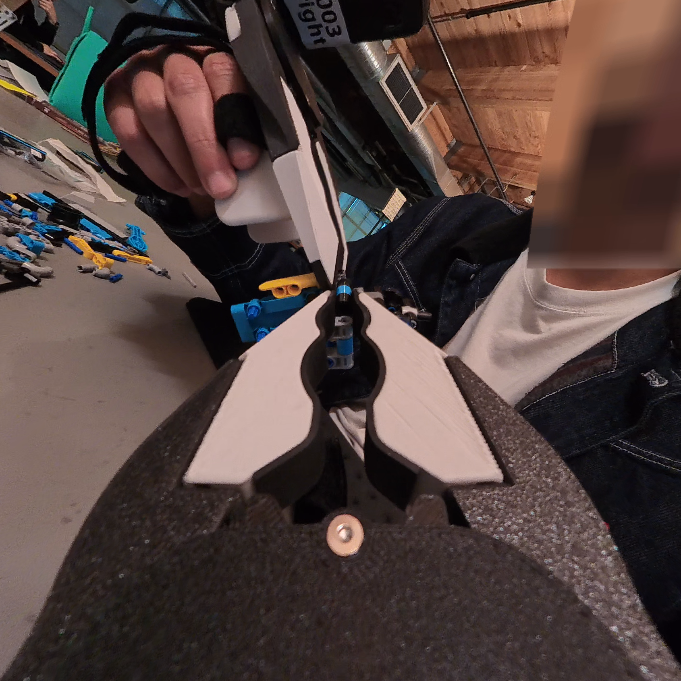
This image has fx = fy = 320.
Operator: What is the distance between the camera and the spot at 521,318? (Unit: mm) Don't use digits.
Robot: three hundred sixty millimetres
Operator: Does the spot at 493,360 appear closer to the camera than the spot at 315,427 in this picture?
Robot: no
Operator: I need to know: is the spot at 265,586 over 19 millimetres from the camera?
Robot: yes
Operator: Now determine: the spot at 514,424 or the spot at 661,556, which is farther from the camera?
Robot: the spot at 661,556
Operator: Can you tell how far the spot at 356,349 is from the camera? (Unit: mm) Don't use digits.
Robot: three hundred one millimetres
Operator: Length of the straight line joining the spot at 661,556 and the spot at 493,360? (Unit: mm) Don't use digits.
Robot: one hundred ninety-six millimetres
